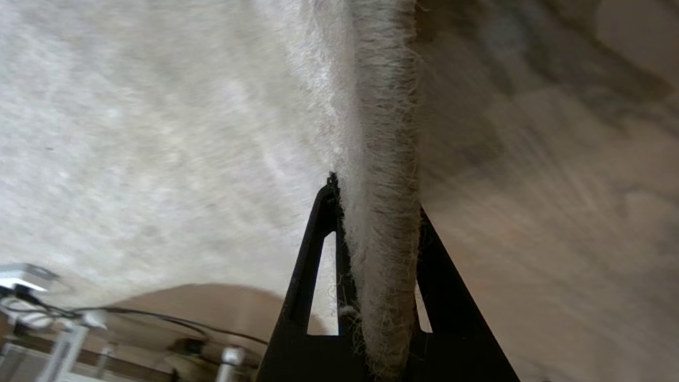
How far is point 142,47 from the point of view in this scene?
28.1 centimetres

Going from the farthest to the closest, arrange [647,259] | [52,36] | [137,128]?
[647,259]
[137,128]
[52,36]

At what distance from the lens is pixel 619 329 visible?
1.861 ft

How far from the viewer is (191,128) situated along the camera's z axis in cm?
34.3

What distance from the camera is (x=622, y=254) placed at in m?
0.43

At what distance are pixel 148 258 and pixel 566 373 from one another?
684 millimetres

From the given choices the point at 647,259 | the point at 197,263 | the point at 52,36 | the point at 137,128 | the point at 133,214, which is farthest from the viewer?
the point at 197,263

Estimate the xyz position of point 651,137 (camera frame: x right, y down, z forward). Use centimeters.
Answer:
(19.6, -3.4, 30.0)

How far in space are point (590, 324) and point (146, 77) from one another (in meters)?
0.56

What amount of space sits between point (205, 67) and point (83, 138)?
0.17 metres

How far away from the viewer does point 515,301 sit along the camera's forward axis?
553 millimetres

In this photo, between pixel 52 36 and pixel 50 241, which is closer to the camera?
pixel 52 36

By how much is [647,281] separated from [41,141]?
58.0cm

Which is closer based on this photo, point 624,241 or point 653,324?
point 624,241

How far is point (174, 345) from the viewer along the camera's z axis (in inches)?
48.89

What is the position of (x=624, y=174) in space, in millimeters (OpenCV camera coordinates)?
(201, -11, 336)

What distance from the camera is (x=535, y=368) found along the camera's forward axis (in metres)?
0.75

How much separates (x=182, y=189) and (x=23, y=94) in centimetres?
14.8

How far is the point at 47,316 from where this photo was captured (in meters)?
1.14

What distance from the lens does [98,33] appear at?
27.5 centimetres

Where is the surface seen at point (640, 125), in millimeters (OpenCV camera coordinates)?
(184, -40, 293)

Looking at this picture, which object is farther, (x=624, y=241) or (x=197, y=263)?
(x=197, y=263)

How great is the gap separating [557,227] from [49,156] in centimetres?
46.3
